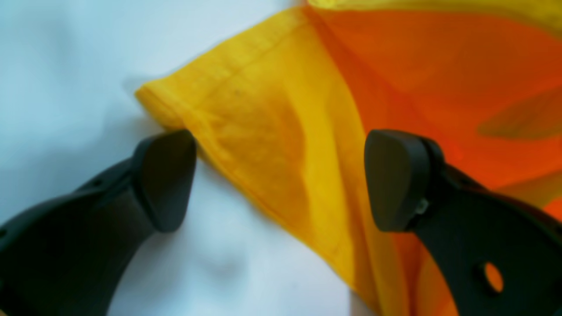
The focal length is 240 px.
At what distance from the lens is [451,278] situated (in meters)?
0.067

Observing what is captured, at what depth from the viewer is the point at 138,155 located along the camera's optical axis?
0.072 m

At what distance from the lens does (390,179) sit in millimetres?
82

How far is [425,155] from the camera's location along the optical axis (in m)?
0.071

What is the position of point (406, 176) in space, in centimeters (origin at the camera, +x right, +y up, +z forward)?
(3.7, -0.5, 7.2)

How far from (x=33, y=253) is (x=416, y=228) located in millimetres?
100

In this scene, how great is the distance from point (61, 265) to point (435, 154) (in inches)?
3.89

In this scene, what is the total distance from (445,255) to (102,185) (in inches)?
3.90

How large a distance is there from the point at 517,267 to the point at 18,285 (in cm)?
9.9

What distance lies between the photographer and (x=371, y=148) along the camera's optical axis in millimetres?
95

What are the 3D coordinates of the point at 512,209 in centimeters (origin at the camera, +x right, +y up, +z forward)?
(4.9, -1.1, 5.1)

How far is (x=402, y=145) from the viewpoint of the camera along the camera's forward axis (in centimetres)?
7.4

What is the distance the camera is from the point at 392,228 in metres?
0.082

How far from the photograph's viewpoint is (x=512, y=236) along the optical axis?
0.051m

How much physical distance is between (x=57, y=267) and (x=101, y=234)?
1.1 centimetres

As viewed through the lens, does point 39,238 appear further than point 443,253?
No

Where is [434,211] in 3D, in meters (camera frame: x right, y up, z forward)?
(0.045, -0.015, 0.072)

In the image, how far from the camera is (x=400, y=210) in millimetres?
77

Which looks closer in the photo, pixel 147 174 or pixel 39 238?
pixel 39 238

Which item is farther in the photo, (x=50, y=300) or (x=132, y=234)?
(x=132, y=234)
